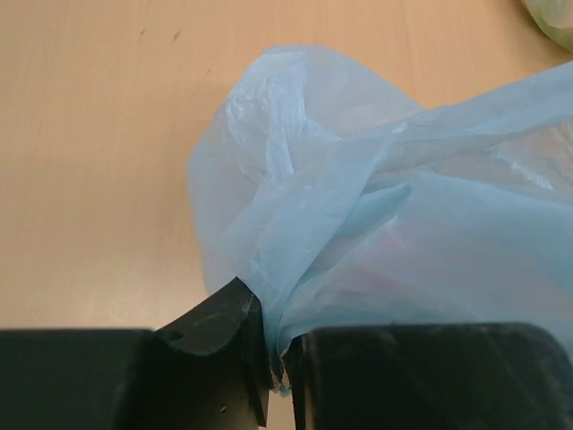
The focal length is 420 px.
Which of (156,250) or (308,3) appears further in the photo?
(308,3)

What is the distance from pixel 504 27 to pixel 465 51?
7.2 cm

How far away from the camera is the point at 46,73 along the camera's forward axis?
0.391m

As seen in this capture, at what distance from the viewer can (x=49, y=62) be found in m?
0.396

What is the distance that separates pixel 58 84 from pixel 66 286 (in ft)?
0.623

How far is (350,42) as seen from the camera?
45.0cm

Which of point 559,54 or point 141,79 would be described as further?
point 559,54

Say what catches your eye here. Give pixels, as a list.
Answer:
- light blue plastic bag (434, 235)

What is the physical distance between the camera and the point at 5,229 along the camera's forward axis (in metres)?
0.341

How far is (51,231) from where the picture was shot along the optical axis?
1.133 ft

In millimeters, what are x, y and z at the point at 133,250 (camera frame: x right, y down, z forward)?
(-126, 29, 349)

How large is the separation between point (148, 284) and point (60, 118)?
0.570ft

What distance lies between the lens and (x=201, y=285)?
34.6 centimetres

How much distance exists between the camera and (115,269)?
34.2 centimetres

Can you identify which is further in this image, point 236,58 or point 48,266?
point 236,58

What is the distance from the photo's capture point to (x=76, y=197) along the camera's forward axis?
35.6 centimetres

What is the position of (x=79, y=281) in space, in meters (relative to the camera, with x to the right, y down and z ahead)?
(-0.165, 0.053, 0.336)

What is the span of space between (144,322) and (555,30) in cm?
52.5
